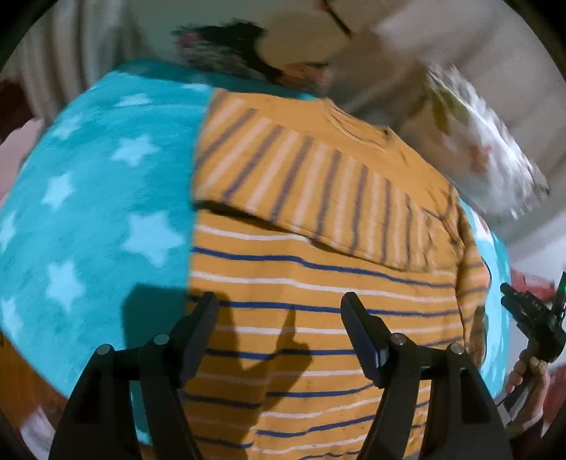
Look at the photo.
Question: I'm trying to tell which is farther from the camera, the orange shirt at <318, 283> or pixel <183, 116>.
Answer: pixel <183, 116>

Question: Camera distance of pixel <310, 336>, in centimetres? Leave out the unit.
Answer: 17.3

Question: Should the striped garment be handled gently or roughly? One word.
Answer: Gently

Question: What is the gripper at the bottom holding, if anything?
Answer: The gripper's jaws are open and not holding anything.

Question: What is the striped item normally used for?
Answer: It is normally worn as clothing.

